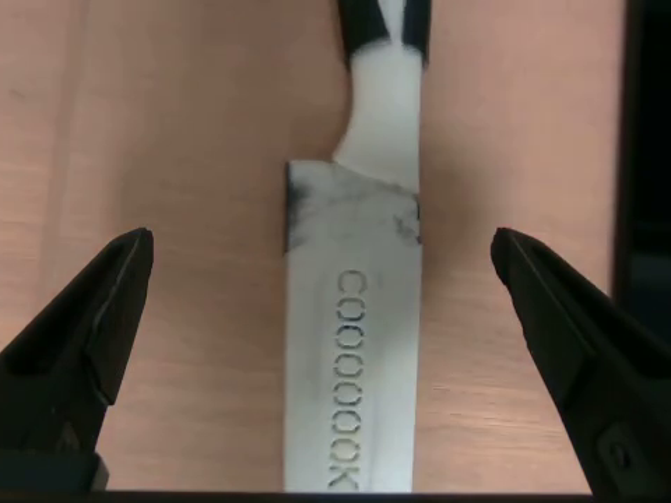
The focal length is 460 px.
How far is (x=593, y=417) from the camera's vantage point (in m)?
0.091

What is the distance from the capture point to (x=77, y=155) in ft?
0.545

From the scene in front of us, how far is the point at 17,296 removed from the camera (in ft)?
0.520

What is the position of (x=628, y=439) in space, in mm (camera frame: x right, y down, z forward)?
(49, 32, 81)

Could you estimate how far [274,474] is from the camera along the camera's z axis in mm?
166

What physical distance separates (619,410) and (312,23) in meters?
0.167

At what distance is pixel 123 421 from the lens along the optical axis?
0.160 m

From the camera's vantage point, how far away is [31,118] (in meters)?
0.165

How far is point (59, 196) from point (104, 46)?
0.062 m

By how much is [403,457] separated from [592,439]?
89mm

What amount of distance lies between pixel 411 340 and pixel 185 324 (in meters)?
0.084

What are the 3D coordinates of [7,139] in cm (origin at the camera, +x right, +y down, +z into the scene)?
(-12.7, -4.4, 16.3)

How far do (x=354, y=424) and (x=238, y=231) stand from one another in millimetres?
82

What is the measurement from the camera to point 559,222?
0.619 ft

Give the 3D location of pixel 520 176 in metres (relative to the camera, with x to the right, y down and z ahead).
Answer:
(0.073, -0.030, 0.188)

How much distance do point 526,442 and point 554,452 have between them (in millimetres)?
12

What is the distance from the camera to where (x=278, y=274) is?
17.2 cm

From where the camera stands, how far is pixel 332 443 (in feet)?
0.518
